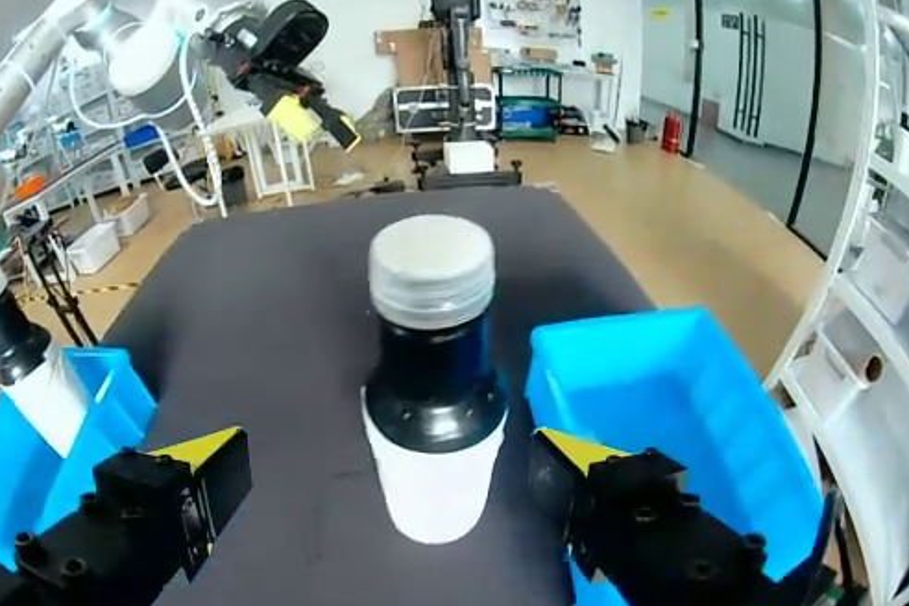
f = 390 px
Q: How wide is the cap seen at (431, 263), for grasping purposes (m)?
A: 0.039
